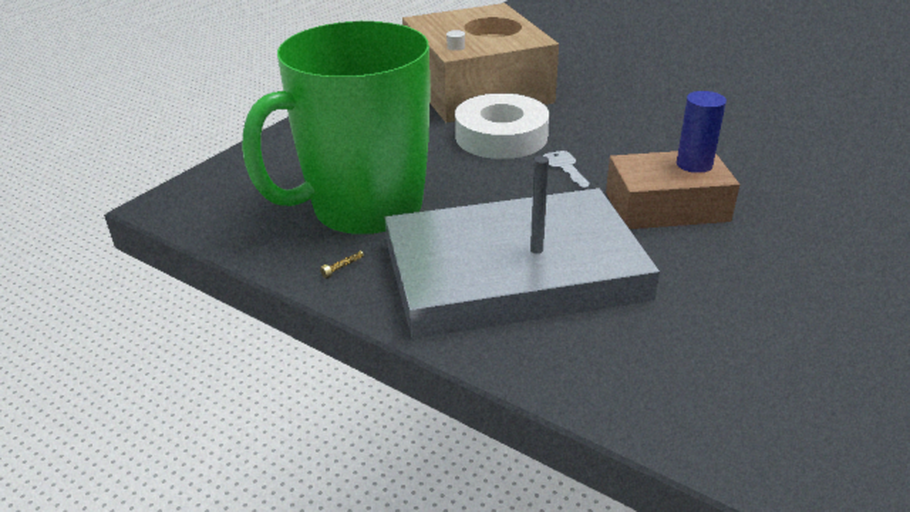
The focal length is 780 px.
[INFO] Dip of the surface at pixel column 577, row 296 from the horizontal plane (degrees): 90
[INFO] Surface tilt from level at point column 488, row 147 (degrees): 90
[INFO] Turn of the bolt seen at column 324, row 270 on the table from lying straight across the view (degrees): 42
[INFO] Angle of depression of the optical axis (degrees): 36
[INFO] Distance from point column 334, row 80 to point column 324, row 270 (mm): 105
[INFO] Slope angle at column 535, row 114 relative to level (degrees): 0
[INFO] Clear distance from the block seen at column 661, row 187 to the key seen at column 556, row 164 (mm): 12
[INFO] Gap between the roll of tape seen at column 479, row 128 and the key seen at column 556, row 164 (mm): 10
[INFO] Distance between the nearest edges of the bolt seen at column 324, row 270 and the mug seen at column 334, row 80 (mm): 24
